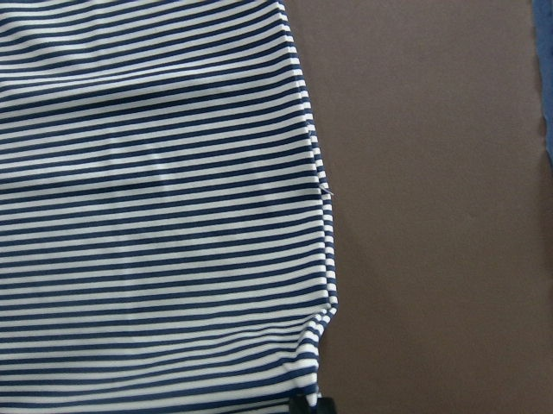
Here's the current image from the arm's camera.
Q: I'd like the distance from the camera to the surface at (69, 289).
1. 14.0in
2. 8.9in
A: 2
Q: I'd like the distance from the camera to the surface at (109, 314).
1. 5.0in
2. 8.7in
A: 2
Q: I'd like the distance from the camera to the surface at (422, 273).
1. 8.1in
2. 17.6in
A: 1
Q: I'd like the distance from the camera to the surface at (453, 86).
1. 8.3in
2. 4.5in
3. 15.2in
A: 1
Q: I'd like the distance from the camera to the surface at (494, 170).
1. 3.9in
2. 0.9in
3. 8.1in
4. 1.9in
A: 3
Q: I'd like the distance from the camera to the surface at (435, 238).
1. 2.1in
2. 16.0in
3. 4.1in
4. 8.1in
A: 4
